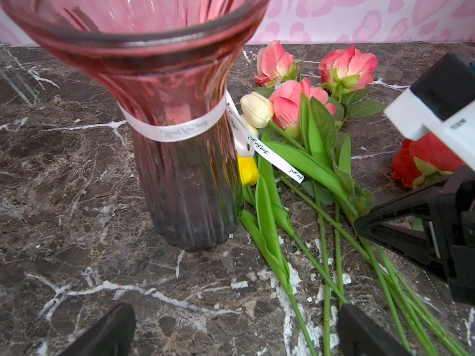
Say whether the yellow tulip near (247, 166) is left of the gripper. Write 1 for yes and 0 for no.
0
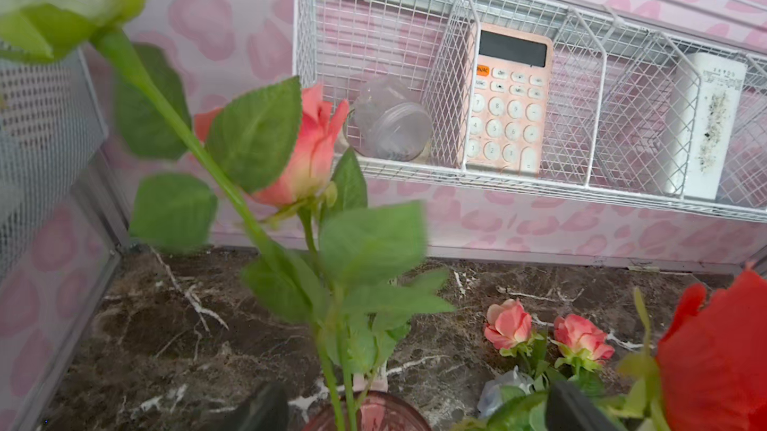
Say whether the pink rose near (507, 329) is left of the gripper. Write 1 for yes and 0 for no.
0
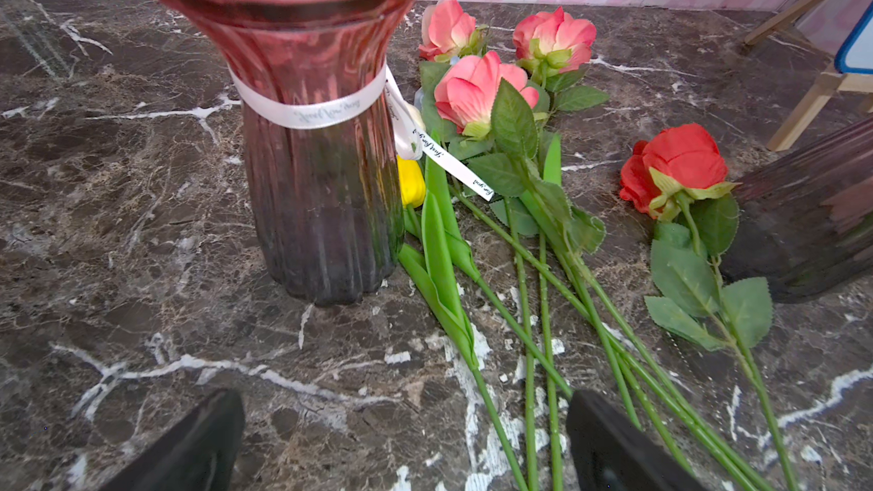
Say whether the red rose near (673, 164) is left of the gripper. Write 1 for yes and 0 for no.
0
